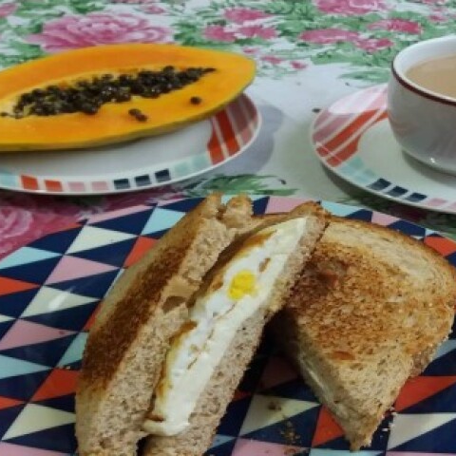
The white egg white: how wide (centimetres)? Reply in plain English. The width across the white egg white works out to 2.1 centimetres.
will need to grip the toasted sandwich half seen at 366,320, how wide is it
(in centimetres) Reply in plain English. The toasted sandwich half seen at 366,320 has a width of 9.5 centimetres.
Let me check the distance from the toasted sandwich half seen at 366,320 to the white egg white seen at 218,324. (in centimetres) Reply in plain English. As the crow flies, the toasted sandwich half seen at 366,320 to the white egg white seen at 218,324 is 6.4 centimetres.
